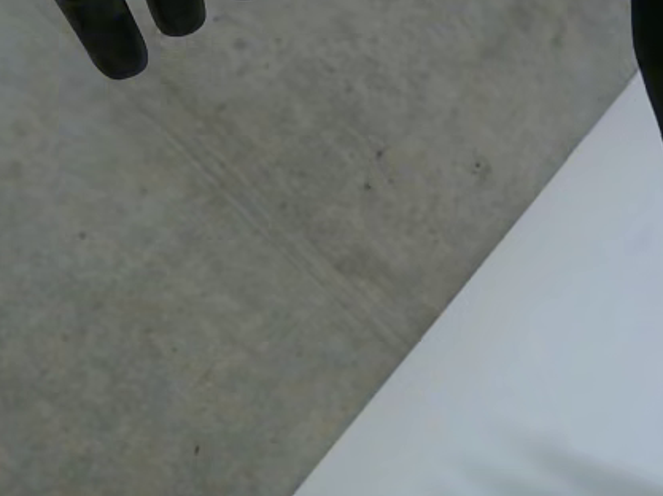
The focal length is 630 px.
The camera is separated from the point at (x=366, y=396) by 654 mm.
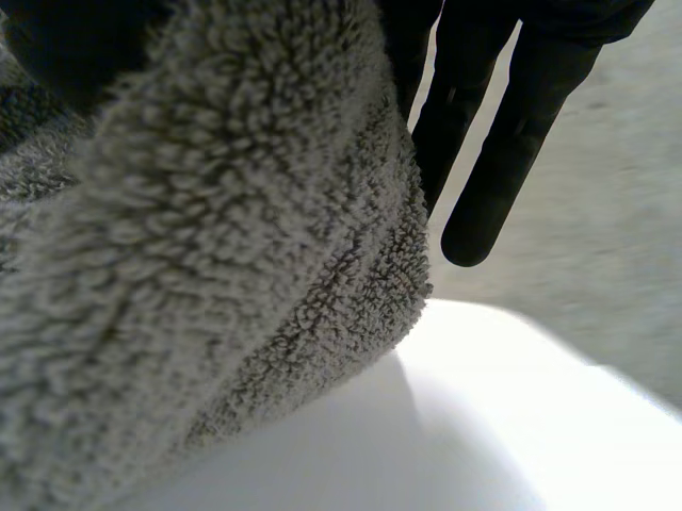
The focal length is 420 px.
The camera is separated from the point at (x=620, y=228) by 490 mm.
